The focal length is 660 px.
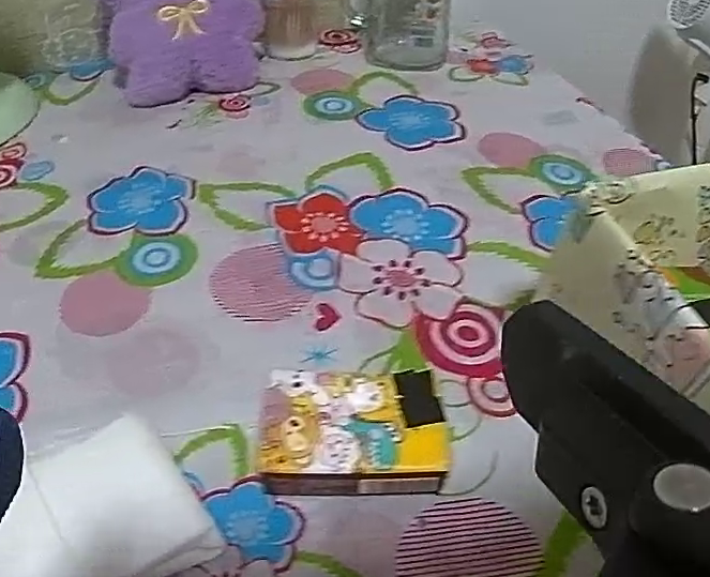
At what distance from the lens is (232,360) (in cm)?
31.9

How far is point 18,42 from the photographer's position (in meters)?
0.584

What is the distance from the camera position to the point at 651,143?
37.67 inches

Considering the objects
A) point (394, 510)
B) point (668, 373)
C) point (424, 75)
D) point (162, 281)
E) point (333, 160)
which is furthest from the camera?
point (424, 75)

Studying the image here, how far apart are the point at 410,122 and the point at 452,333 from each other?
0.233m

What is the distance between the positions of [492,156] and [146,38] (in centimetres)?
29.9

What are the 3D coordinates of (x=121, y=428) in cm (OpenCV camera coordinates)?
(-9.4, 5.9, 25.5)

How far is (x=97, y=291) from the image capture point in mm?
353

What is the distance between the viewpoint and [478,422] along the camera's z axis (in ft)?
0.959

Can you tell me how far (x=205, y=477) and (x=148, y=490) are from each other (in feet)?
0.109

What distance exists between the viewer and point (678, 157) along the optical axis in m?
0.986

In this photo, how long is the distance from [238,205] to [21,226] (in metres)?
0.148

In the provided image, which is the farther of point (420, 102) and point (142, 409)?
point (420, 102)

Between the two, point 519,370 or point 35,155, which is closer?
point 519,370

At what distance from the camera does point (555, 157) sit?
471 mm

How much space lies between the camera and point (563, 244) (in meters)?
0.265

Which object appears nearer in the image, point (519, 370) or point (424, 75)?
point (519, 370)

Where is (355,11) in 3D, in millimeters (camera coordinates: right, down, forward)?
(4, -298, 668)

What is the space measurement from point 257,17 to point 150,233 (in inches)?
10.35

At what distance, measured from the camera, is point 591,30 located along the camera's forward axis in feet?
2.607

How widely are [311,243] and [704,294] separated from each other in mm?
222

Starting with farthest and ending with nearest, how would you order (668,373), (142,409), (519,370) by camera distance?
(142,409) > (668,373) > (519,370)

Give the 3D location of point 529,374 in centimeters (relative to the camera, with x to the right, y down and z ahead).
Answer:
(2.7, 1.3, 9.8)
